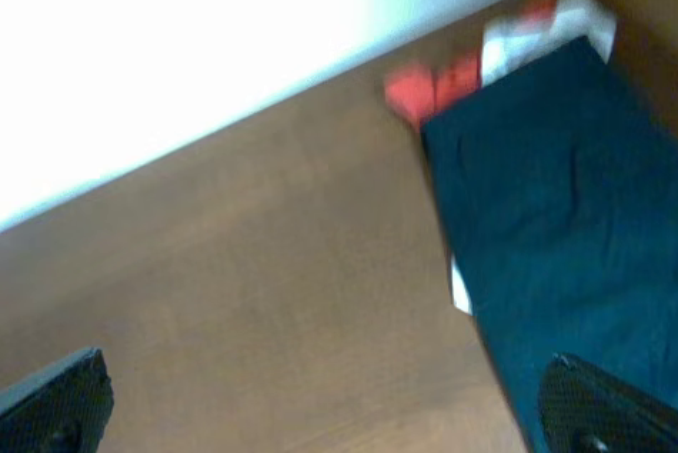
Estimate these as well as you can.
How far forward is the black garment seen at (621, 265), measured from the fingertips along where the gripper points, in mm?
303 millimetres
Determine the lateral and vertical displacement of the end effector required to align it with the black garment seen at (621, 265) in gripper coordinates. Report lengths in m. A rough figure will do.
right 0.28 metres, down 0.16 metres
